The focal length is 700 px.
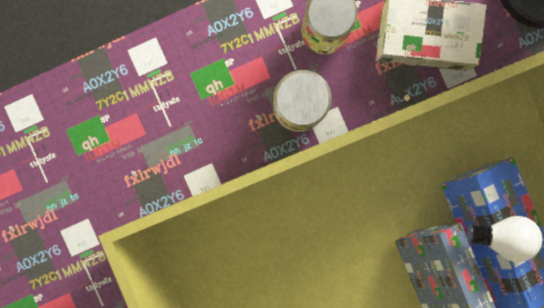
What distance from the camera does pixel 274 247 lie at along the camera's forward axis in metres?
1.004

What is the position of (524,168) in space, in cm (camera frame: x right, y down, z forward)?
(35.7, 2.1, 100.5)

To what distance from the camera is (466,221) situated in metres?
0.953

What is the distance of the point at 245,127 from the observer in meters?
1.009

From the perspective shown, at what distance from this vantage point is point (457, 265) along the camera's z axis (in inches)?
35.64

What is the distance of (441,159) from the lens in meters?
1.005

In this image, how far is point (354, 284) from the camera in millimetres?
1003

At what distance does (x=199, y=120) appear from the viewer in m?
1.009

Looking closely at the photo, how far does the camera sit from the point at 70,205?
3.304 ft

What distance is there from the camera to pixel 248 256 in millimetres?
1003

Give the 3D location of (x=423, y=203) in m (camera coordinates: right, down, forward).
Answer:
(0.216, 0.070, 1.005)
